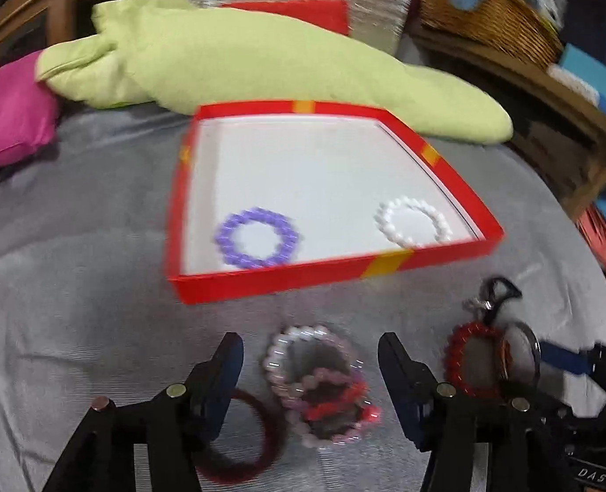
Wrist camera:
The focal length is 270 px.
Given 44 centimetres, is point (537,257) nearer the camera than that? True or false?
true
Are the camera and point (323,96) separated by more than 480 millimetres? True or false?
false
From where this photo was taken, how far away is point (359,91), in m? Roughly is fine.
0.34 metres
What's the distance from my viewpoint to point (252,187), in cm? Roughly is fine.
23 centimetres
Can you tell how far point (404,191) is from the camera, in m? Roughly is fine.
0.25 metres
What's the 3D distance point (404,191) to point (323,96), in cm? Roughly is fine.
19 centimetres
